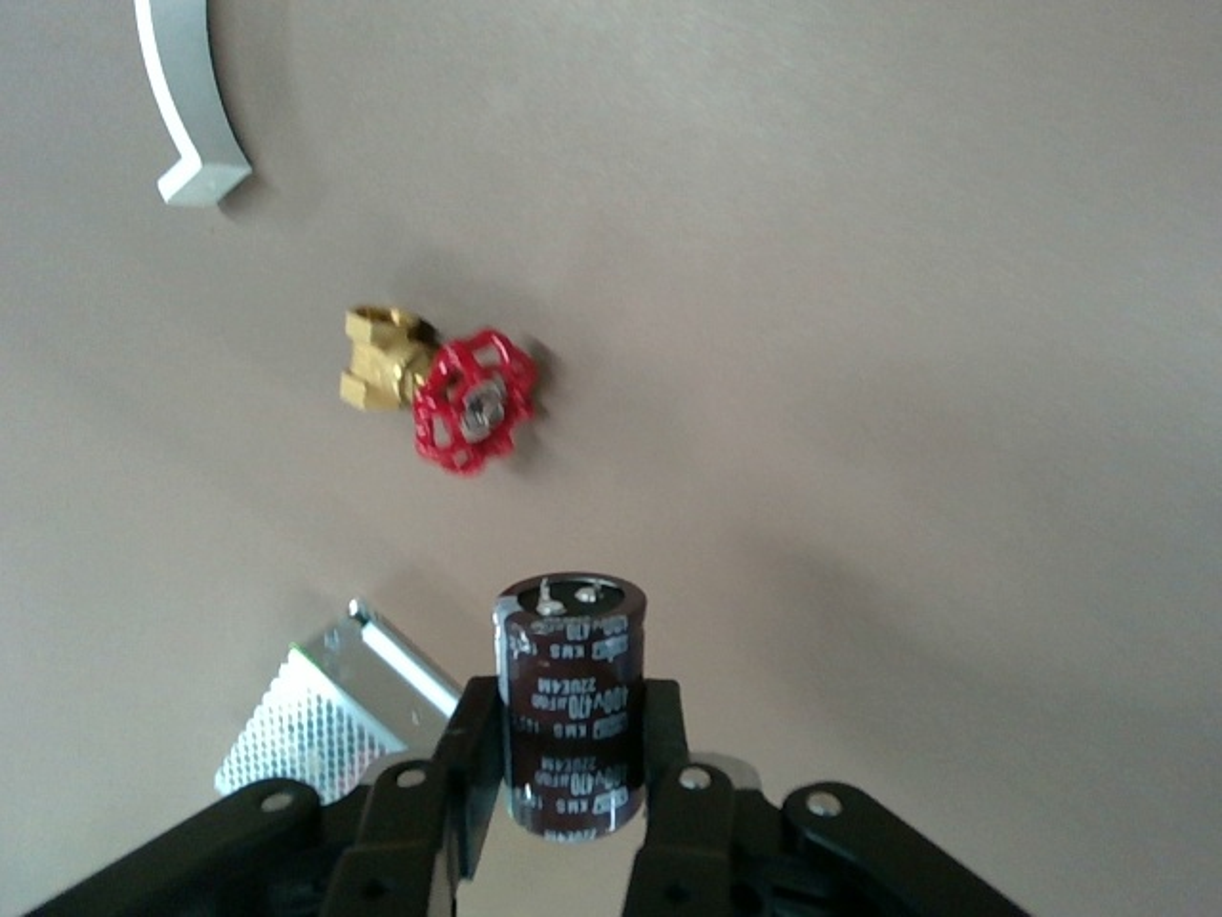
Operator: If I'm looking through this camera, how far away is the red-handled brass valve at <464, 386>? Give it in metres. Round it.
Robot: 0.24 m
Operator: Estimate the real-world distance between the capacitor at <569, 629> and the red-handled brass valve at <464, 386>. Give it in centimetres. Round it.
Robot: 13 cm
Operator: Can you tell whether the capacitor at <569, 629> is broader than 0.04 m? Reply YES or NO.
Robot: NO
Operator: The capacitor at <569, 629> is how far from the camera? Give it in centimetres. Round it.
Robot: 14 cm
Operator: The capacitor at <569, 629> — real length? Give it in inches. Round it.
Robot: 2 in
